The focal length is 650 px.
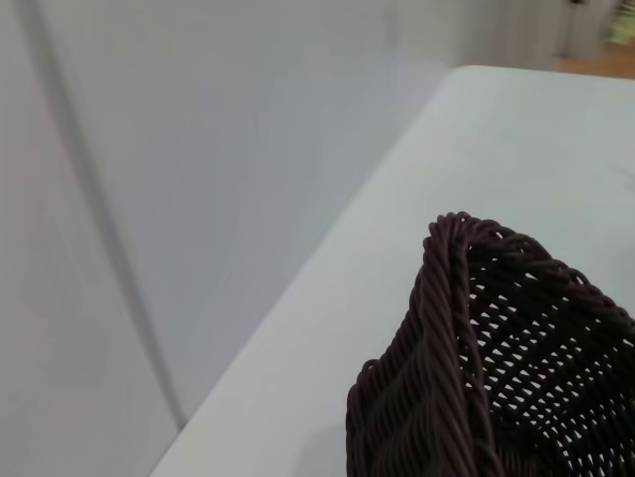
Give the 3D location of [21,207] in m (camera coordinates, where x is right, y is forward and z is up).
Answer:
(-0.138, 0.304, 0.015)

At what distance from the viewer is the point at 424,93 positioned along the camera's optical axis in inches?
30.91

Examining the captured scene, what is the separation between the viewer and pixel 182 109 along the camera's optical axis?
387 millimetres

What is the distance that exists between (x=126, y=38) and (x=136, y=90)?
0.028 m

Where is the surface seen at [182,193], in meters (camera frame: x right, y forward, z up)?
(-0.084, 0.406, 0.028)

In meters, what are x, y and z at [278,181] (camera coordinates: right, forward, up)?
(-0.031, 0.515, 0.045)

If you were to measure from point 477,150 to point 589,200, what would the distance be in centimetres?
14.2

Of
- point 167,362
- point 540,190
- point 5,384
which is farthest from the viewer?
point 540,190

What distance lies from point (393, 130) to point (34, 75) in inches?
19.12

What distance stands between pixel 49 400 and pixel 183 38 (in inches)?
8.41

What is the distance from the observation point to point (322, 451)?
46.6 centimetres

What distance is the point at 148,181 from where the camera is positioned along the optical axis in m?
0.375

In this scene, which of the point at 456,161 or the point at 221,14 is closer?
the point at 221,14

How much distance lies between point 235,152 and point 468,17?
1.715 ft

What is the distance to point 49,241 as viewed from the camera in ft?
1.058

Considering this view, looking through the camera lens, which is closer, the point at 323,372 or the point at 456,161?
the point at 323,372

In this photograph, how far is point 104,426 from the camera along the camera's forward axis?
15.81 inches

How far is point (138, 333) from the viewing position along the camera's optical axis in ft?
1.332

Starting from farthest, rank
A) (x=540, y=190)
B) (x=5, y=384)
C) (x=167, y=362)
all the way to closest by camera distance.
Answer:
1. (x=540, y=190)
2. (x=167, y=362)
3. (x=5, y=384)

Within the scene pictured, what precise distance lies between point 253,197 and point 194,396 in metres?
0.156

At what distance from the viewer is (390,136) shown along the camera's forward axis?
723 millimetres

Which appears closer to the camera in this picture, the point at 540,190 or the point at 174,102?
the point at 174,102

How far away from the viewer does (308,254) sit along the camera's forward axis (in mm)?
617
